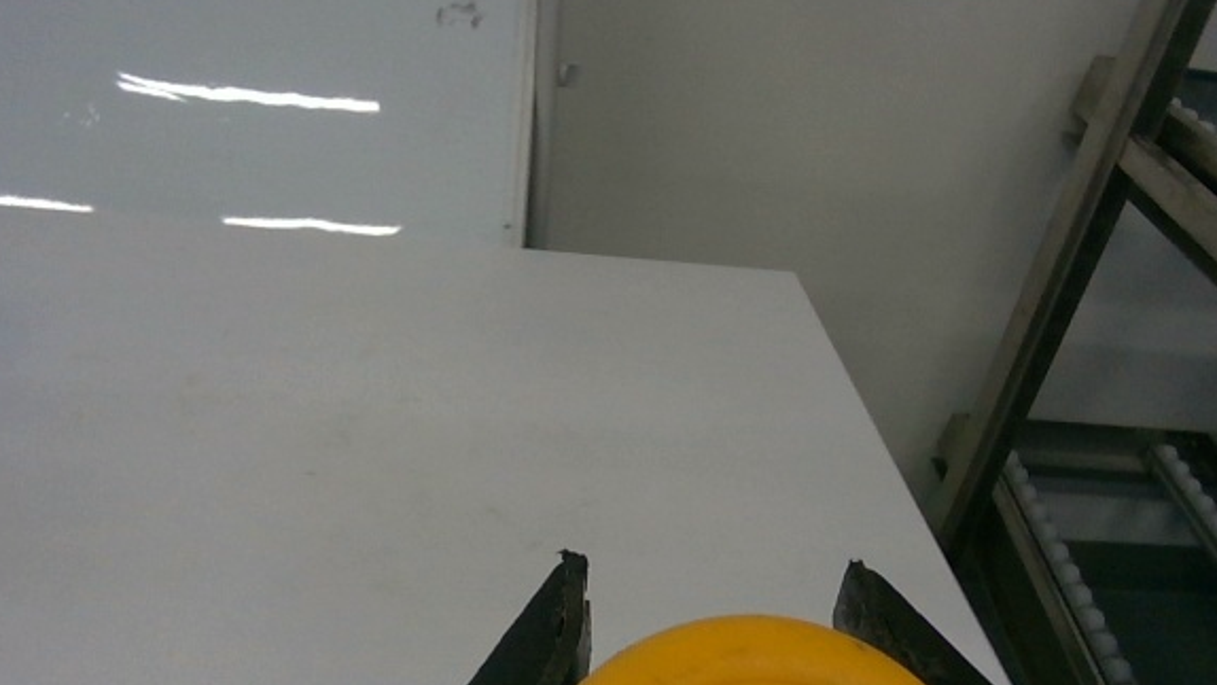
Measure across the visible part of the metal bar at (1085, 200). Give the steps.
Physical span ≈ 6.0 cm
Opposite edges: (1063, 190), (1115, 214)
Span in pixels = sqrt((1115 - 1063)^2 + (214 - 190)^2) = 57 px
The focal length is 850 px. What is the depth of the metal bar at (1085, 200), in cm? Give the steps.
Depth = focal length * physical span / span in pixels = 850 * 6.0 / 57 = 89.5 cm
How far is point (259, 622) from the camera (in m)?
0.383
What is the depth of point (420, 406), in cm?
53.5
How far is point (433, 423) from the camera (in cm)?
52.1
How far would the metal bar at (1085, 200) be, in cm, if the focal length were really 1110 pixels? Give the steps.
Depth = focal length * physical span / span in pixels = 1110 * 6.0 / 57 = 116.8 cm
